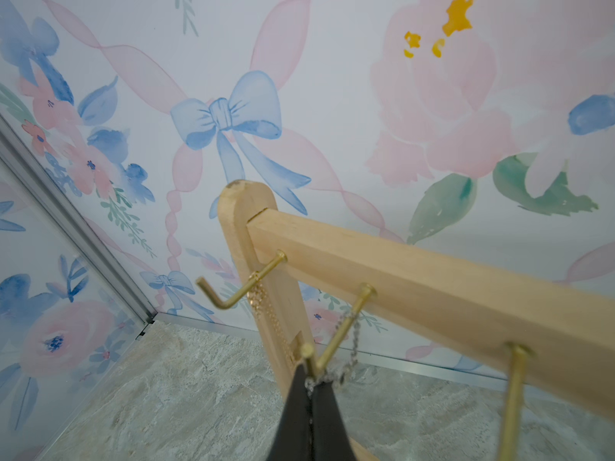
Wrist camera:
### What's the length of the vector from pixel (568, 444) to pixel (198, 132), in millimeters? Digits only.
552

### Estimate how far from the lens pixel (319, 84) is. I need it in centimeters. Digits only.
23.7

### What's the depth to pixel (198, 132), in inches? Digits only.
12.2

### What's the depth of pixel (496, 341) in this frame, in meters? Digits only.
0.065

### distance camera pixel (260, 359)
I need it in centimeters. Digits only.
46.6

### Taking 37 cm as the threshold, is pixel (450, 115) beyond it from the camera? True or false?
False

